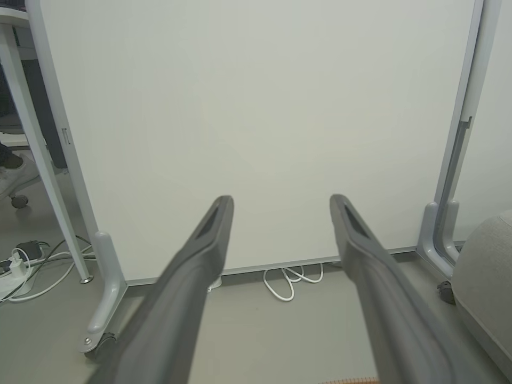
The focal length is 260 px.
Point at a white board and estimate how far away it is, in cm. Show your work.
Position in the image: (272, 103)
Opposite edges: (73, 140), (446, 140)
Size in the image = 446 - 73 = 373 px
Actual size ≈ 96.5 cm
Distance from the camera = focal length * actual size / size in the image = 260 * 96.5 / 373 = 67.3 cm
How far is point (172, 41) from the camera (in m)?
0.550
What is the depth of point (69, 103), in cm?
55.8
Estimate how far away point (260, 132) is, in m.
0.654
